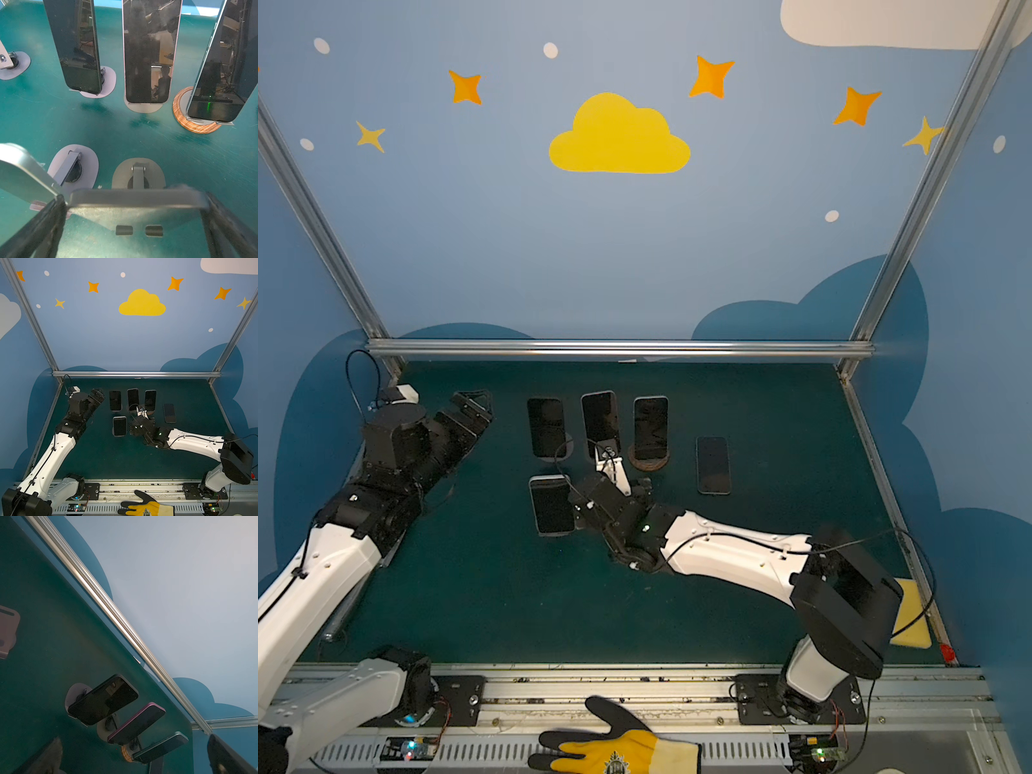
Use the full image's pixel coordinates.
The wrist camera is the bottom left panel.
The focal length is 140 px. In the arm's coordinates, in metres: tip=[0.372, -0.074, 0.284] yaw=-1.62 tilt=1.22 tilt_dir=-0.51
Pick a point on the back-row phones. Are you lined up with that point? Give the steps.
Back-row phones: pixel (103, 703)
Going straight down, the gripper lands at: (8, 749)
Error right in the picture ~ 0.108 m
Error up in the picture ~ 0.072 m
Picture right, in the arm's axes = (cos(yaw), sin(yaw)) = (cos(-1.62), sin(-1.62)) = (-0.049, -0.999)
Picture up, in the arm's axes = (-sin(yaw), cos(yaw)) = (0.999, -0.049)
Move = error right * picture right + error up * picture up = 0.108 * (-0.049, -0.999) + 0.072 * (0.999, -0.049) = (0.067, -0.111) m
New position = tip + move = (0.372, -0.074) + (0.067, -0.111) = (0.439, -0.185) m
Length of the move = sqrt(0.067**2 + (-0.111)**2) = 0.130 m
Lined up (within 0.02 m)? 0.130 >= 0.02, so no
